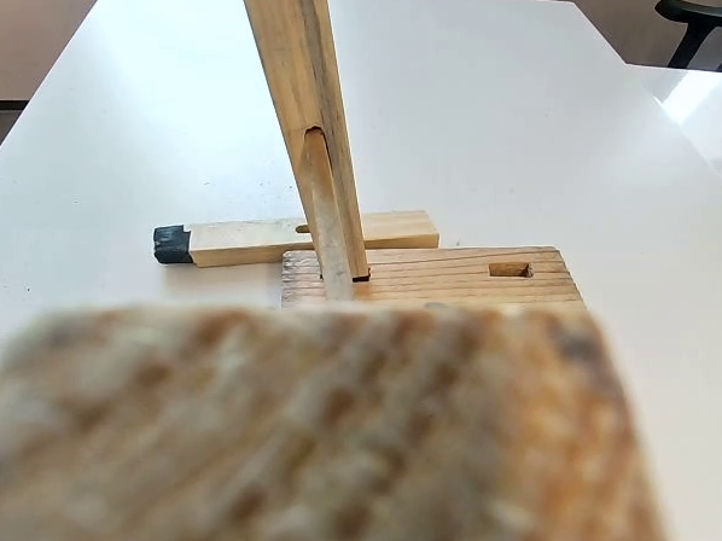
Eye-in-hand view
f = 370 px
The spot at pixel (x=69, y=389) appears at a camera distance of 3.7 in.
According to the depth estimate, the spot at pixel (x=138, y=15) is 21.2 in from the camera.
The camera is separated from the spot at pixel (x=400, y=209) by 14.3 in.
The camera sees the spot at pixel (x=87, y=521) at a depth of 2.6 in.
